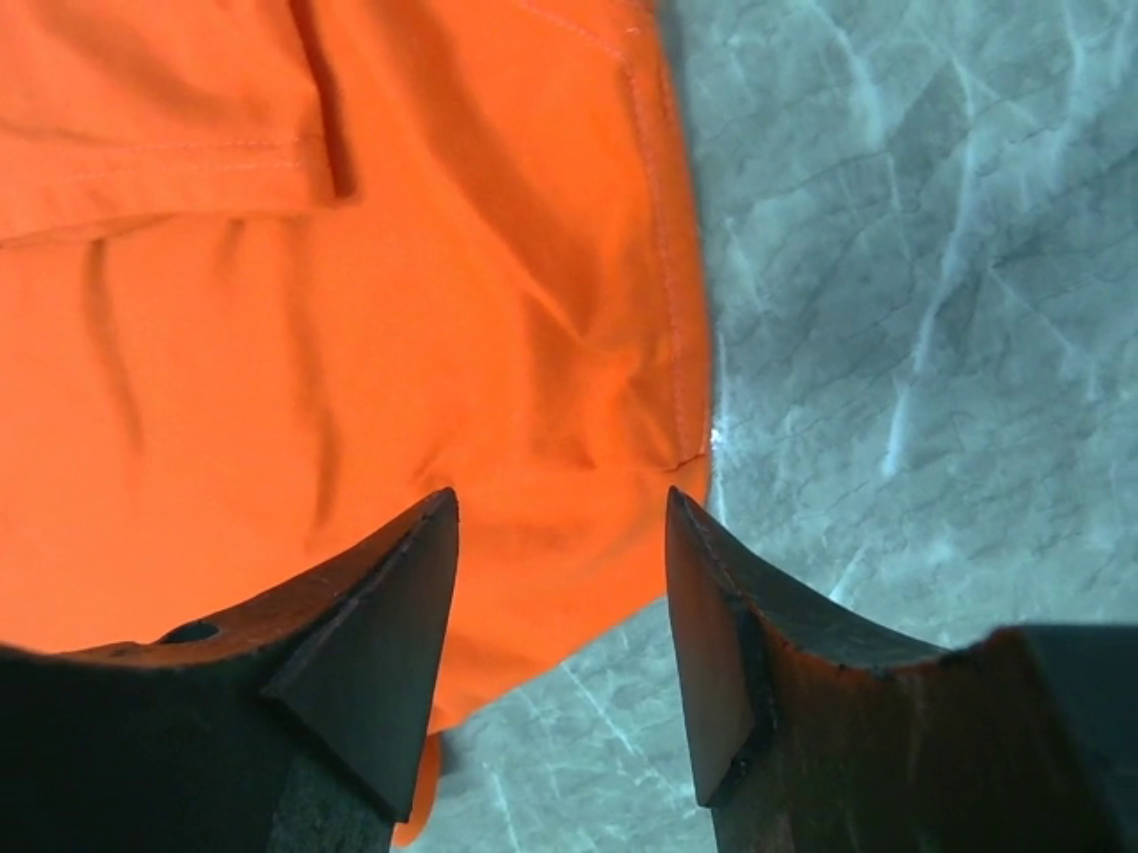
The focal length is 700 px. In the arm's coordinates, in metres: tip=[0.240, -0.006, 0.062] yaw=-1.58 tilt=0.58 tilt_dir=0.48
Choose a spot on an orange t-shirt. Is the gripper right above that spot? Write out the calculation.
Orange t-shirt: pixel (345, 258)
Spot straight below the gripper: (613, 434)
Gap right in the picture ≈ -0.082 m
Gap up in the picture ≈ 0.043 m
Picture right, in the arm's axes = (cos(yaw), sin(yaw)) = (cos(-1.58), sin(-1.58)) = (-0.009, -1.000)
Picture up, in the arm's axes = (-sin(yaw), cos(yaw)) = (1.000, -0.009)
Move = gap right · picture right + gap up · picture up = -0.082 · (-0.009, -1.000) + 0.043 · (1.000, -0.009) = (0.044, 0.082) m
Target = tip + move = (0.240, -0.006) + (0.044, 0.082) = (0.284, 0.076) m
Distance to move = √(0.044² + 0.082²) = 0.093 m
Lined up (within 0.02 m)? 0.093 ≥ 0.02, so no
